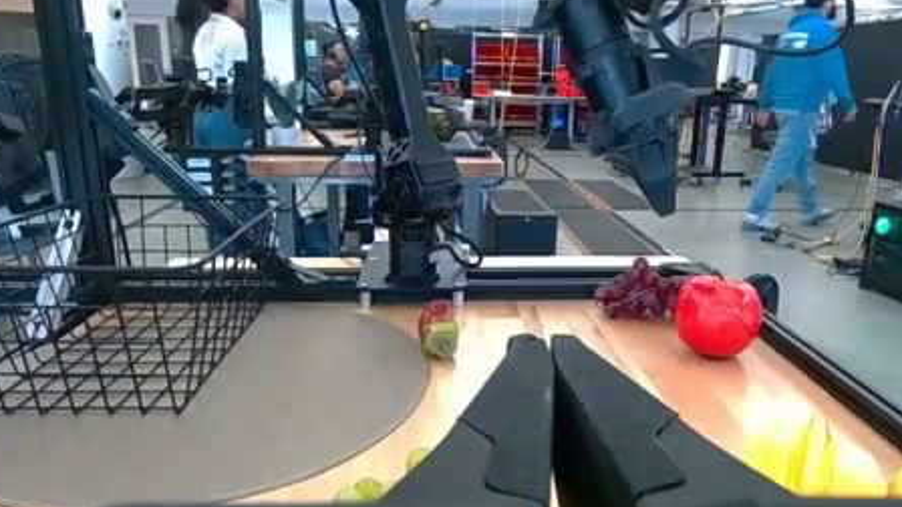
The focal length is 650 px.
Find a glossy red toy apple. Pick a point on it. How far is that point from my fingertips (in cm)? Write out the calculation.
Where the fingertips would meet: pixel (548, 375), depth ≈ 10.9 cm
Glossy red toy apple: pixel (719, 306), depth ≈ 60.3 cm
Ahead = object depth - fingertip depth = 60.3 - 10.9 = 49.4 cm
Right of the fingertips ≈ 20.8 cm
Down from the fingertips ≈ 2.1 cm
Distance = sqrt(ahead^2 + right^2 + down^2) = sqrt(49.4^2 + 20.8^2 + 2.1^2) = 53.6 cm
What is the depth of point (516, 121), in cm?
581.7
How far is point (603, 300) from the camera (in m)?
0.737
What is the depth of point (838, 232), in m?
4.926
